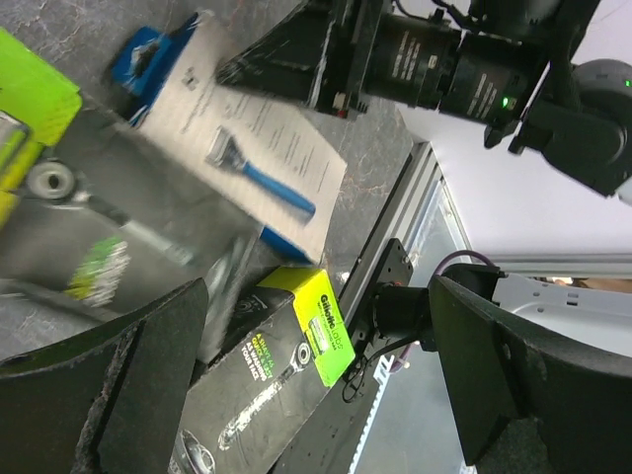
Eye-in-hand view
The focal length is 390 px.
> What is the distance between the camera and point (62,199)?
~0.179 m
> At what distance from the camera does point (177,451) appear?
~0.222 m
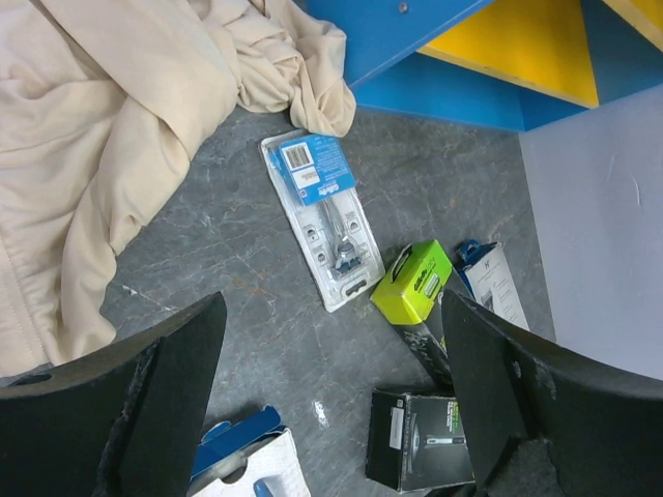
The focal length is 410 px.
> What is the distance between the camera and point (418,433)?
~0.438 m
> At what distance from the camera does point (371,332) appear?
~0.484 m
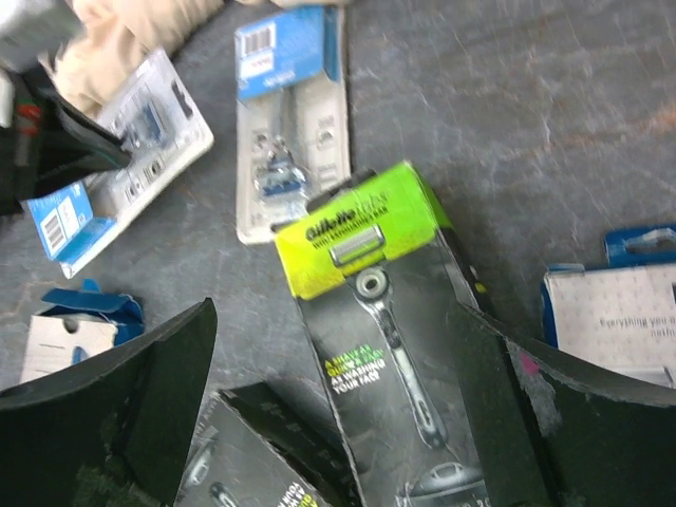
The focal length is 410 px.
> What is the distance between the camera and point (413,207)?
~0.230 m
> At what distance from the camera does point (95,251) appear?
~0.349 m
